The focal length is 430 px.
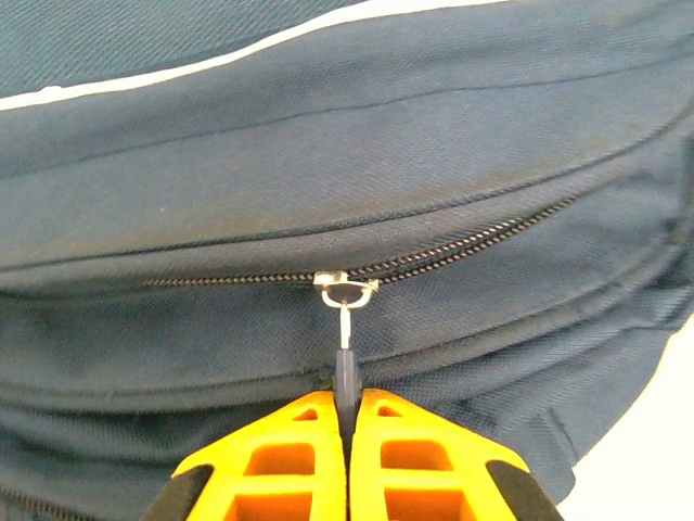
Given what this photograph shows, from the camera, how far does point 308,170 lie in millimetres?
97

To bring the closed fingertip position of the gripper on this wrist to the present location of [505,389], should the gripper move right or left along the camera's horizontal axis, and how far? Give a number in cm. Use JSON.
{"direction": "right", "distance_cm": 4.2}

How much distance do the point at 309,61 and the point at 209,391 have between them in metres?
0.08

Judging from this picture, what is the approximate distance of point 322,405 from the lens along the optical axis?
8.4cm

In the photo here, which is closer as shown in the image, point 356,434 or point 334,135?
point 356,434

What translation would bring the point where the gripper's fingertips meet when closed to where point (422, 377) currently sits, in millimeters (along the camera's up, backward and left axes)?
(4, -17, -19)

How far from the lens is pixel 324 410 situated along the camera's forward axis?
8.2cm

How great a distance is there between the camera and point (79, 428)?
0.329ft

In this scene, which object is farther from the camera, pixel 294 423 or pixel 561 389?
pixel 561 389

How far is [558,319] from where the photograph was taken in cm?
11.3

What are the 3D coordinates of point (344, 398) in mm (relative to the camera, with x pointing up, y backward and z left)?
(-26, -81, 0)

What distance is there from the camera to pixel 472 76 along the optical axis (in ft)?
0.34

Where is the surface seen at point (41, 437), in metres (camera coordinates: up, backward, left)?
(-0.042, -0.100, 0.072)

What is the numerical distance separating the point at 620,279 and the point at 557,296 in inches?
0.79

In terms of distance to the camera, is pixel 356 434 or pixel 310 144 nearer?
pixel 356 434

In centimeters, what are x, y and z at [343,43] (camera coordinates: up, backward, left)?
(5.0, -9.8, 0.0)

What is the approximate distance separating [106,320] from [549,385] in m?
0.12

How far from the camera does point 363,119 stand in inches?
3.92

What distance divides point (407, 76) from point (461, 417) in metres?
0.09

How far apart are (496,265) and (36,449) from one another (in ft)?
0.39

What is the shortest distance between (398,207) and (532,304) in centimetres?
4.8

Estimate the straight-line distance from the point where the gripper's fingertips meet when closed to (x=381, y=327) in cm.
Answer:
2.3

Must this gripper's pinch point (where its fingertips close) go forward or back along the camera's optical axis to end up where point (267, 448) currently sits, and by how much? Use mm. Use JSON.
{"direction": "back", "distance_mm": 22}

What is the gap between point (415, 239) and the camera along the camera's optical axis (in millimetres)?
96

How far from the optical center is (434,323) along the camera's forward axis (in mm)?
107
